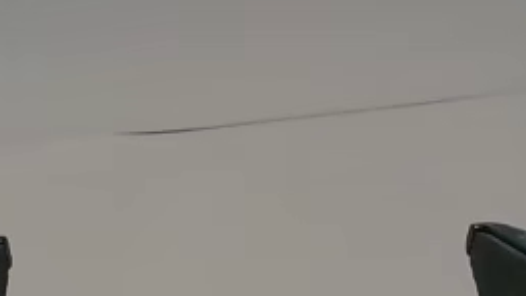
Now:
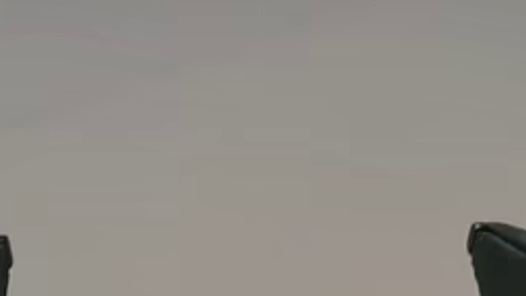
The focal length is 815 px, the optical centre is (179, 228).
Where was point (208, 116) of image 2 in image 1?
out of view
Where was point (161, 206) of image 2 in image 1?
out of view
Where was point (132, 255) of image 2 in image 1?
out of view
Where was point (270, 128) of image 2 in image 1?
out of view
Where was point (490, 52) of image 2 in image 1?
out of view
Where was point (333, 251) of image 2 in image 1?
out of view
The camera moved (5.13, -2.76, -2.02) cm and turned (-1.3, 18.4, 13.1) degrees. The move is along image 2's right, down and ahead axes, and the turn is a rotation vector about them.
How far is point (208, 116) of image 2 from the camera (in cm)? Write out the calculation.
Match in image 1: out of view, so can't triangulate
Depth by eye ≈ 43.3 cm
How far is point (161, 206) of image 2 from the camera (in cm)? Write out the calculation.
Match in image 1: out of view, so can't triangulate
Depth by eye ≈ 37.1 cm
